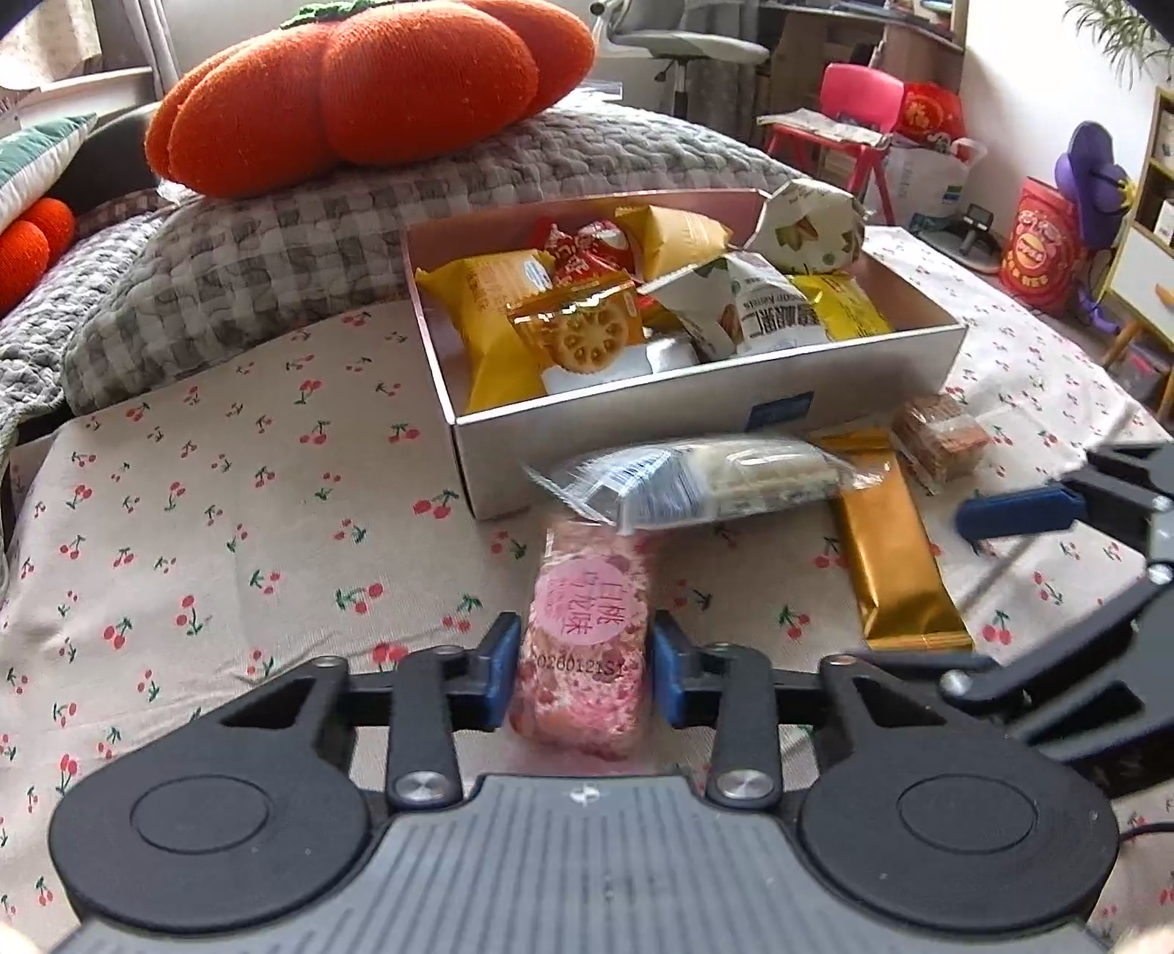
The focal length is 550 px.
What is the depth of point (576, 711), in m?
0.124
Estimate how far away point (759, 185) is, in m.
0.382
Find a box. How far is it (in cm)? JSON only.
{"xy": [821, 385], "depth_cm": 20.3}
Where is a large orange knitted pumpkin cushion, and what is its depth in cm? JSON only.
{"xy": [360, 81], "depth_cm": 22.4}
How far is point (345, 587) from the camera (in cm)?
17.9
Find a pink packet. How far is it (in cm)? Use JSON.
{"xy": [580, 664], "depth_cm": 13.0}
